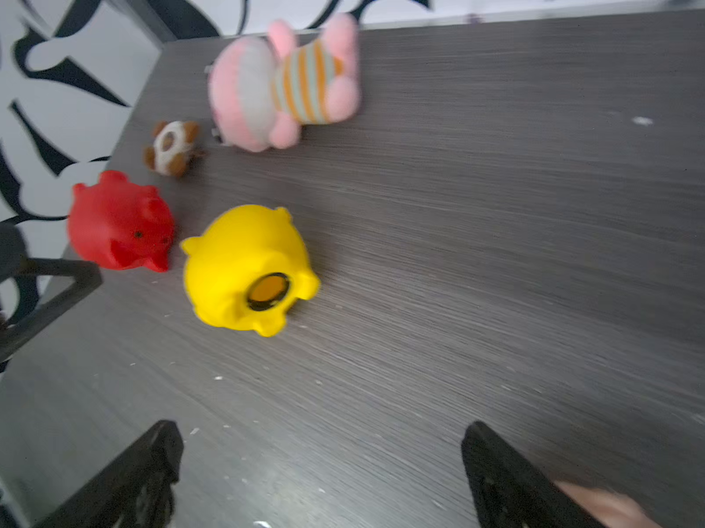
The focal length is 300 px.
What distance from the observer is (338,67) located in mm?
313

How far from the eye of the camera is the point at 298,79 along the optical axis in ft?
1.048

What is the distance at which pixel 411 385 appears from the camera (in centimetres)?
26.2

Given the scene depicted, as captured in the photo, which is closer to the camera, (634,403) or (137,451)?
(137,451)

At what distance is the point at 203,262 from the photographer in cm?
23.8

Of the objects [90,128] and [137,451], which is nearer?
[137,451]

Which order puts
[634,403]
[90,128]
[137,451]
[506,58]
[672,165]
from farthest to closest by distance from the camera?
[90,128]
[506,58]
[672,165]
[634,403]
[137,451]

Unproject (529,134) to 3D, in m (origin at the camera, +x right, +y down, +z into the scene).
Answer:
(0.167, -0.115, 0.296)

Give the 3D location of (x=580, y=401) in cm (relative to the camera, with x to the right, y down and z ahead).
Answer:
(16.4, 9.3, 22.7)

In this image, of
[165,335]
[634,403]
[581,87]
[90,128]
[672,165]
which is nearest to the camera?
[634,403]

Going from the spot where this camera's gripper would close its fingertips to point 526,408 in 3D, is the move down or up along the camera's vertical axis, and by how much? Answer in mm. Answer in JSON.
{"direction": "down", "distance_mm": 51}

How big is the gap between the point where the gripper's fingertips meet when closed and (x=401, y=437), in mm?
186

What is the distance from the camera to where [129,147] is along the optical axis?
515 millimetres

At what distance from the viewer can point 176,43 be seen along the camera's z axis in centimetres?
56.2

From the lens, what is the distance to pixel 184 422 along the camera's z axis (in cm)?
32.0

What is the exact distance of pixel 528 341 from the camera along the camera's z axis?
0.246 m

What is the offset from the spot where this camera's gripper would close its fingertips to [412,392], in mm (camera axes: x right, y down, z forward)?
(57, 52, 166)

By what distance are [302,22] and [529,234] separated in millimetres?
441

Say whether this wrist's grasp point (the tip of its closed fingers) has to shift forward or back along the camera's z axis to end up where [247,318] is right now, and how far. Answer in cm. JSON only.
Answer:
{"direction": "forward", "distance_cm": 15.6}

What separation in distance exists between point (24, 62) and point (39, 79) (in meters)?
0.023

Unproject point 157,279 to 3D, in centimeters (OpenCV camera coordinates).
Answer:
(-27.2, 2.0, 39.4)

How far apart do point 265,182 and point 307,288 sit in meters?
0.186

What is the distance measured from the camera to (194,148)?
1.424 ft

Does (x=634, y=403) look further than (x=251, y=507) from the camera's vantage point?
No

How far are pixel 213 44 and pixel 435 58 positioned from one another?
409 millimetres

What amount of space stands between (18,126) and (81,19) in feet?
0.660

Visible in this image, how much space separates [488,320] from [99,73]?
728 millimetres
